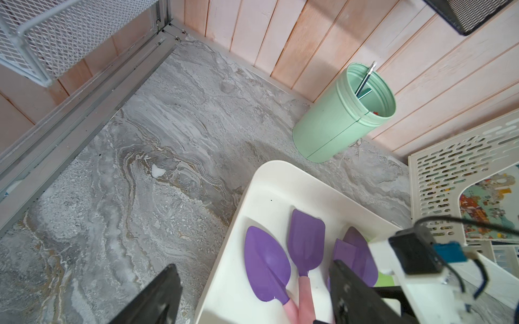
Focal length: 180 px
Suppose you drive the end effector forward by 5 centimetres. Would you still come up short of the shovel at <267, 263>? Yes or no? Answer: yes
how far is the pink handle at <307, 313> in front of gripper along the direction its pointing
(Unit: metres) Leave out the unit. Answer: 0.072
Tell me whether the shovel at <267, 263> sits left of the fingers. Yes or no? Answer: no
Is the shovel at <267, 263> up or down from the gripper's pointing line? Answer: down
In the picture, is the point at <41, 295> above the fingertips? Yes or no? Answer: no
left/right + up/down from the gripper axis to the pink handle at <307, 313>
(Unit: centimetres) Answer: 7.0 right; 18.9 down
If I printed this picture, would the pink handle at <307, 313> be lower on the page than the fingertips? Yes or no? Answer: yes
